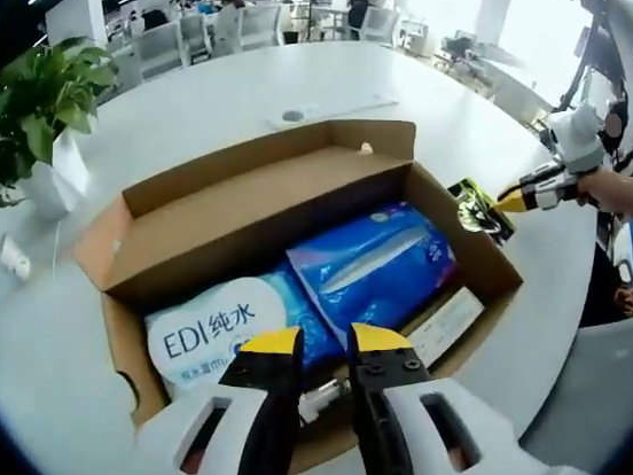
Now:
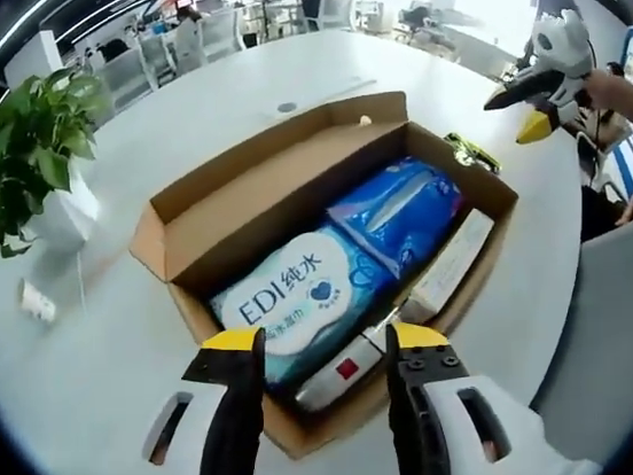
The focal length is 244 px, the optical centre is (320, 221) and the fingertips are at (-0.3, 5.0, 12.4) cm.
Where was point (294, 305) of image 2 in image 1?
[214, 354]
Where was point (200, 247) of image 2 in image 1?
[138, 263]
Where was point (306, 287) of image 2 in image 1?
[231, 339]
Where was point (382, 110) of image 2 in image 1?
[387, 141]
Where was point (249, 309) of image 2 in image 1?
[172, 341]
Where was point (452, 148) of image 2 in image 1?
[457, 203]
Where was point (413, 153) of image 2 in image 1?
[410, 199]
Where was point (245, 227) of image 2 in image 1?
[194, 251]
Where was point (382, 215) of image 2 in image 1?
[347, 273]
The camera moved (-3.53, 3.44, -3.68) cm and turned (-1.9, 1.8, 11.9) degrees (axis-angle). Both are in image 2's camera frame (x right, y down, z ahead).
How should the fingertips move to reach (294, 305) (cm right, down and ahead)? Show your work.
Same point in image 1: (214, 354)
Lens distortion: too large to triangulate
Estimated depth ≈ 16.9 cm
Right of the camera ≈ -1.9 cm
Down from the camera ≈ 6.1 cm
Offset = (right, down, depth) − fingertips = (-1.9, 6.1, 16.9) − (-0.3, 5.0, 12.4) = (-1.6, 1.1, 4.5) cm
Would the fingertips close on that exact spot? no
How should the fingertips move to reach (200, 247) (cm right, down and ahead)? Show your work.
Same point in image 1: (138, 263)
Lens distortion: too large to triangulate
Estimated depth ≈ 17.6 cm
Right of the camera ≈ -9.5 cm
Down from the camera ≈ 2.1 cm
Offset = (right, down, depth) − fingertips = (-9.5, 2.1, 17.6) − (-0.3, 5.0, 12.4) = (-9.2, -2.9, 5.2) cm
Would the fingertips close on that exact spot? no
